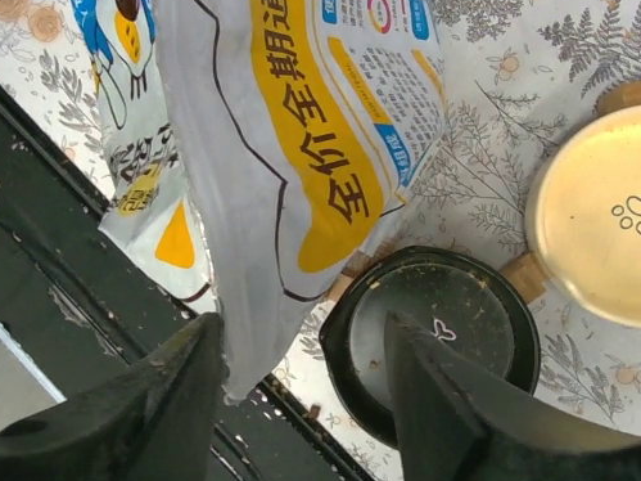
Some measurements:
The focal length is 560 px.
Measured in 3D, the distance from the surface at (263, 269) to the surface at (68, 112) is 0.350 meters.
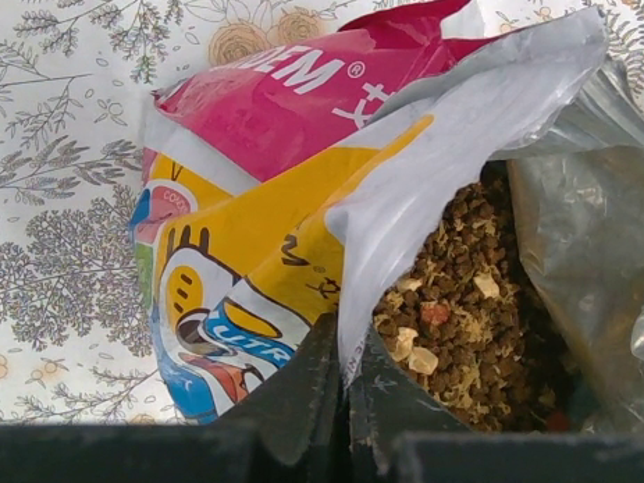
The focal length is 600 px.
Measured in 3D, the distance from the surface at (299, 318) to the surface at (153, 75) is 0.276 meters.
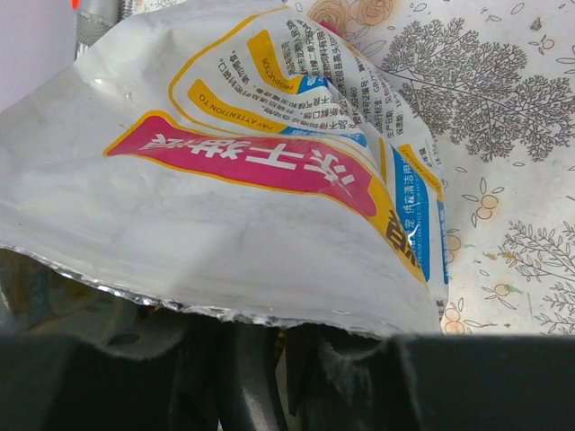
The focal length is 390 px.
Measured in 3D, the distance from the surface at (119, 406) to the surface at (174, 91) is 0.116 meters.
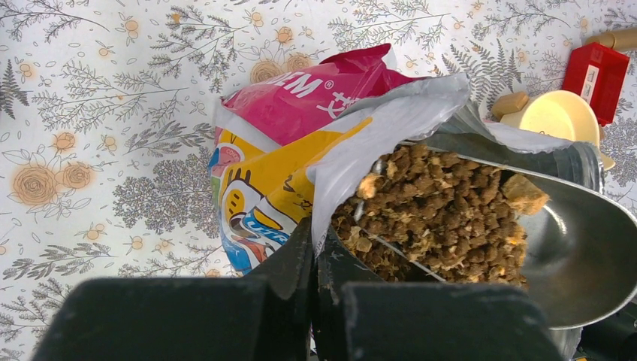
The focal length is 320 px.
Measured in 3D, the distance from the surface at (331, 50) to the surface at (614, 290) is 0.350 meters.
